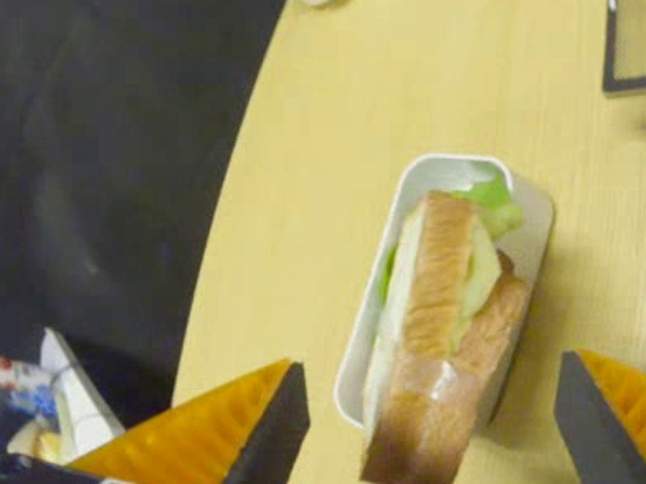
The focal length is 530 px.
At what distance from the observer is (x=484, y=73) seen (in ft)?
1.067

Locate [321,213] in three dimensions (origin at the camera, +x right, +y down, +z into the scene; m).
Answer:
(-0.001, -0.025, 0.415)

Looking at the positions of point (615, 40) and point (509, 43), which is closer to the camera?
point (615, 40)

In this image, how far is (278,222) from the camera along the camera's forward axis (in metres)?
0.456

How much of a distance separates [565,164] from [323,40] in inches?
12.97

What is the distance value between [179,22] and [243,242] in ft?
1.872

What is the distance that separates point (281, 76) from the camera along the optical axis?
54.0 cm

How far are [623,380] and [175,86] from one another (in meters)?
0.892

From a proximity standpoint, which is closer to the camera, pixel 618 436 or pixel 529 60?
pixel 618 436

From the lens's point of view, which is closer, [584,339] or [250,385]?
[250,385]

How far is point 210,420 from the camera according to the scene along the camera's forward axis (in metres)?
0.119

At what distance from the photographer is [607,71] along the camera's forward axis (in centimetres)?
22.7

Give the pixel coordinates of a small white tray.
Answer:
(534, 228)

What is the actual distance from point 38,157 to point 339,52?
0.600 metres

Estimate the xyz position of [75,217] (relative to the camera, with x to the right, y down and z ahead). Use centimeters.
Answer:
(-43.8, -3.1, 86.3)

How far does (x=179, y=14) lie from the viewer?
0.820m

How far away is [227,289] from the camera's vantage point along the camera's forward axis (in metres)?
0.486

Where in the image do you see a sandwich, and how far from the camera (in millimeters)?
[441, 332], 143 millimeters

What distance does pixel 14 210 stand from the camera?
803 mm
